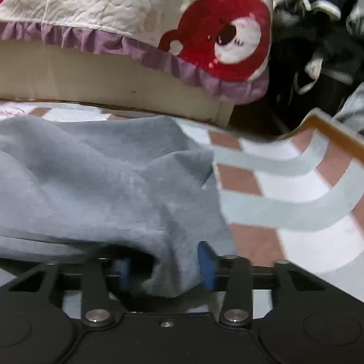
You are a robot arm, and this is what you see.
What's the z-distance of the red-bear quilt located at [113, 5] from the camera?
Answer:
Approximately 31.7 centimetres.
From where this photo was taken, how far away is the point at [264, 80]?
Answer:
40.9 centimetres.
Can you tell how far the point at [280, 19] is from the camera?
Answer:
Close to 40.0 centimetres.
